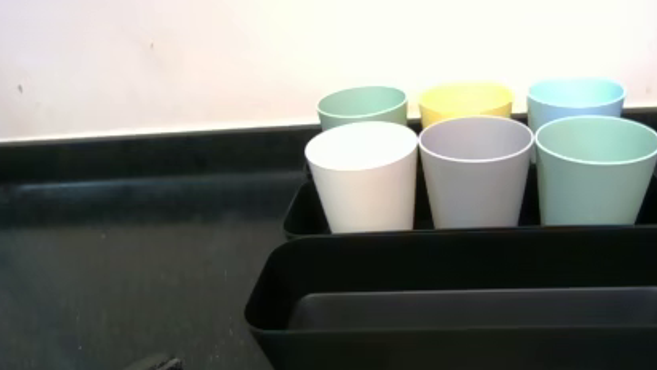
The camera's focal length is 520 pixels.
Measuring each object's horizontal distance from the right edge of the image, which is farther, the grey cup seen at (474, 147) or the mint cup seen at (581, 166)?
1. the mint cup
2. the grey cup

2

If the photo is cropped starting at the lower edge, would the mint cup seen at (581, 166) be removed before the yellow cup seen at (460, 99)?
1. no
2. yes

2

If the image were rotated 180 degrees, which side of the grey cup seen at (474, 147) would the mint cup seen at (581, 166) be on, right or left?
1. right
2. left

2

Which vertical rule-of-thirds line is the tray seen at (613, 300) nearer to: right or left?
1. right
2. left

1

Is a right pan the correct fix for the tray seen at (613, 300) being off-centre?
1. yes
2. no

1

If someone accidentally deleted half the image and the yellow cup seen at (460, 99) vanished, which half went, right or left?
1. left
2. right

2

